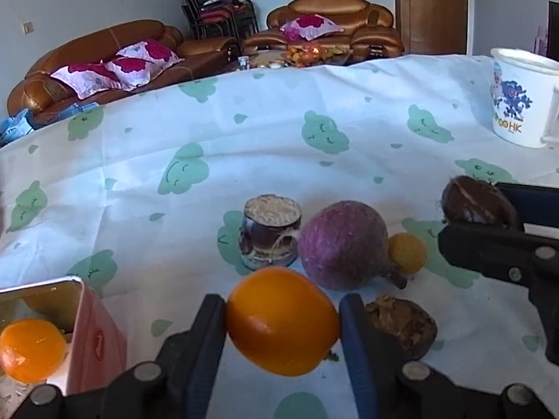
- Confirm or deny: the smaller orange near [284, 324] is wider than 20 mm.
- yes
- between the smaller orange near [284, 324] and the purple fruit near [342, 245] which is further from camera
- the purple fruit
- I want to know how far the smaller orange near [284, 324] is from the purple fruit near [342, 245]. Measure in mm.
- 76 mm
